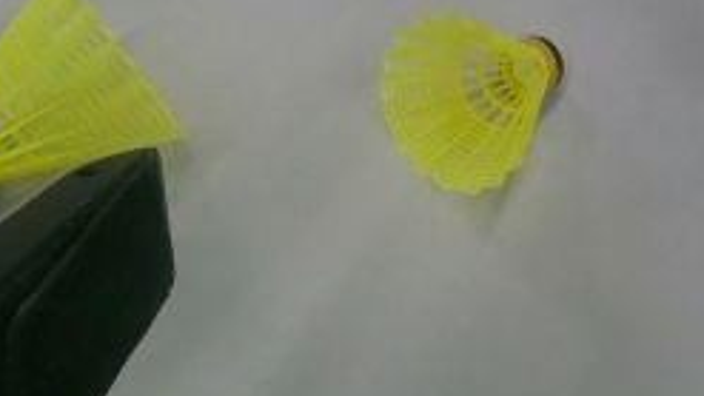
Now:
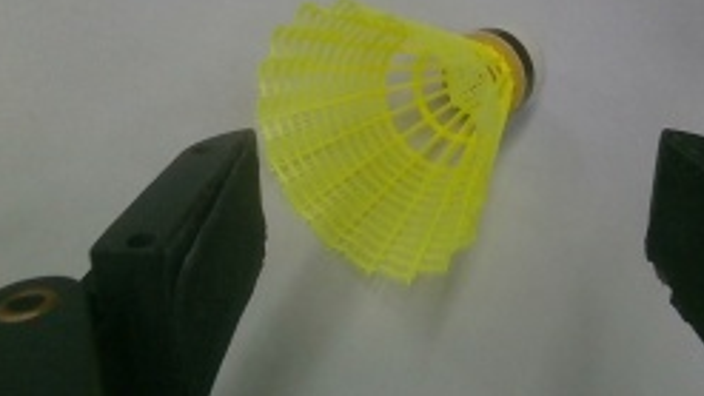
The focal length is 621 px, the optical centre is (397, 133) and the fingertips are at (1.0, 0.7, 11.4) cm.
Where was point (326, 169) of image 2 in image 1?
[420, 123]
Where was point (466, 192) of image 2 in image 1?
[512, 146]
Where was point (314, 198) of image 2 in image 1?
[412, 141]
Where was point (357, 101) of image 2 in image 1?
[444, 79]
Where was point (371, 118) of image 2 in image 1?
[450, 92]
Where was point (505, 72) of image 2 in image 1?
[544, 66]
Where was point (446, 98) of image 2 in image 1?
[501, 82]
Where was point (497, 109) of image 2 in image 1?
[536, 92]
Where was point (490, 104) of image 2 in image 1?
[532, 89]
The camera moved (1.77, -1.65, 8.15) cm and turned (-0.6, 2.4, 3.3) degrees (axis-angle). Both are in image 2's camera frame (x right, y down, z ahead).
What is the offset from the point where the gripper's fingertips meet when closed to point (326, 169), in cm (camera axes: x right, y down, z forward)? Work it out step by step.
Match in image 1: (420, 123)
Lens distortion: small
Without the rotation = (420, 123) rotated by (0.6, -2.4, -3.3) degrees = (393, 116)
Shift in x = 393 - 326 = 67 px
Pixels from centre = 393 - 397 = -4 px
Depth = (focal length * move right - pixels from centre * move ahead) / shift = (621 * 1.77 - (-4) * 8.15) / 67 = (1099.17 - (-32.6)) / 67 = 1131.77 / 67 = 16.9 cm
Right of the camera = (x - centre x) * depth / focal length = (326 - 397) * 16.9 / 621 = -1.9 cm
Down from the camera = (y - centre y) * depth / focal length = (169 - 133) * 16.9 / 621 = 1.0 cm
Offset = (right, down, depth) - fingertips = (-1.9, 1.0, 16.9) - (1.0, 0.7, 11.4) = (-2.9, 0.3, 5.5) cm
Between the fingers? no
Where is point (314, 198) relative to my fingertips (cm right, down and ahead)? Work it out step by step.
Match in image 1: (412, 141)
Lens distortion: small
Without the rotation = (412, 141) rotated by (0.6, -2.4, -3.3) degrees = (386, 134)
Shift in x = 386 - 314 = 72 px
Pixels from centre = 386 - 397 = -11 px
Depth = (focal length * move right - pixels from centre * move ahead) / shift = (621 * 1.77 - (-11) * 8.15) / 72 = (1099.17 - (-89.65)) / 72 = 1188.82 / 72 = 16.5 cm
Right of the camera = (x - centre x) * depth / focal length = (314 - 397) * 16.5 / 621 = -2.2 cm
Down from the camera = (y - centre y) * depth / focal length = (198 - 133) * 16.5 / 621 = 1.7 cm
Offset = (right, down, depth) - fingertips = (-2.2, 1.7, 16.5) - (1.0, 0.7, 11.4) = (-3.2, 1.0, 5.1) cm
Between the fingers? no
